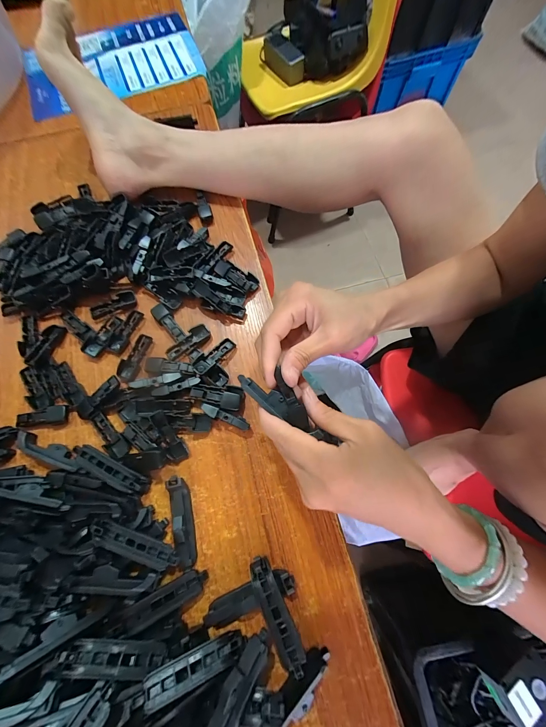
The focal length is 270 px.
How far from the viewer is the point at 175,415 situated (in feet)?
0.876

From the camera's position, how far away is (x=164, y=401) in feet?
0.874

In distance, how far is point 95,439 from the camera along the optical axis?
272 mm

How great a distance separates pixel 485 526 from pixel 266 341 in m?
0.203

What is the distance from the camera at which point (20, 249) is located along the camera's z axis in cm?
33.5

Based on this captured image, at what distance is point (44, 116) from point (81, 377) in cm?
44.3

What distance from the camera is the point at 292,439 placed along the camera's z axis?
17.7 cm

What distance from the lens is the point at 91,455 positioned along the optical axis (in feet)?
0.828

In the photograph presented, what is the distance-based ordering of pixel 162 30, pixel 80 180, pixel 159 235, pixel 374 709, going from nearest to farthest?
pixel 374 709
pixel 159 235
pixel 80 180
pixel 162 30

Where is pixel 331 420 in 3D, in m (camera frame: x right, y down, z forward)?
(0.041, 0.040, 0.192)

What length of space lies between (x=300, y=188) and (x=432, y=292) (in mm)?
202

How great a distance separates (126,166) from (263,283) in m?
0.218

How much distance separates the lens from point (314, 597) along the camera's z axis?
0.225 meters

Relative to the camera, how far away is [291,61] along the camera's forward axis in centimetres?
73.1

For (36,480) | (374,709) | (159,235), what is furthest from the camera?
(159,235)

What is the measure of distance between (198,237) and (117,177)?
123 mm

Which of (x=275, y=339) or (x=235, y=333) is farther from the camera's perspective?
(x=235, y=333)

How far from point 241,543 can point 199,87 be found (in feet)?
2.037

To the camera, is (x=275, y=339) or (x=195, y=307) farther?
(x=195, y=307)

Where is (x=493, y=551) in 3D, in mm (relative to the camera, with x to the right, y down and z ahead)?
(145, 124, 181)

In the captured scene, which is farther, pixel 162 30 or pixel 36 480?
pixel 162 30

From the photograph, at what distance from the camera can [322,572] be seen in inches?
9.06

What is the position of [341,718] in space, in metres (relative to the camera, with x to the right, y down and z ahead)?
(0.050, 0.261, 0.201)
